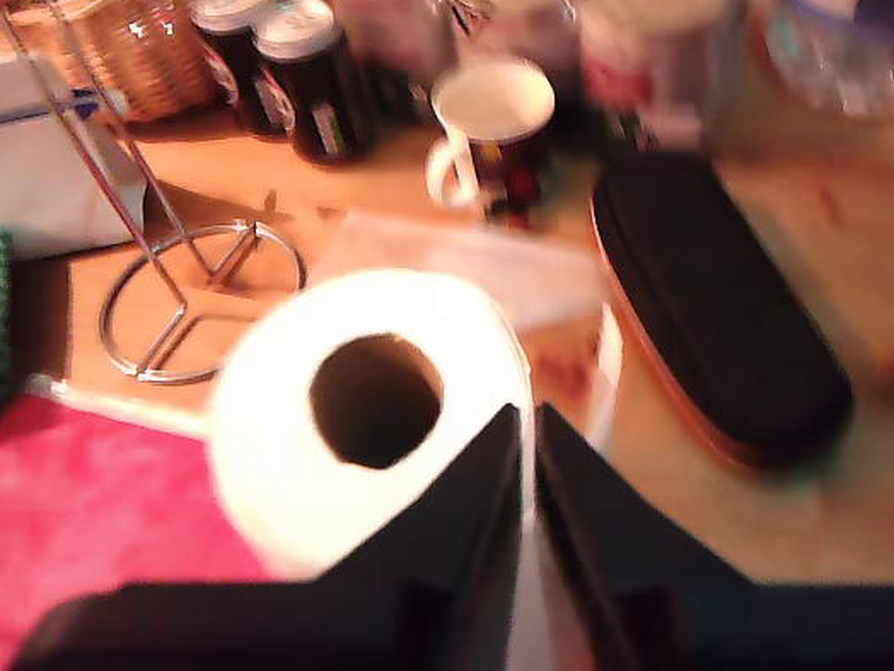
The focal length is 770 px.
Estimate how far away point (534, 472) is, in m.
0.116
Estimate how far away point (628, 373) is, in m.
0.469
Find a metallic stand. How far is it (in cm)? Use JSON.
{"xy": [251, 234], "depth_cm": 57.4}
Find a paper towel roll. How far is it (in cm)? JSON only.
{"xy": [354, 393], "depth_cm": 24.6}
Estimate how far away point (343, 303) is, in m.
0.246
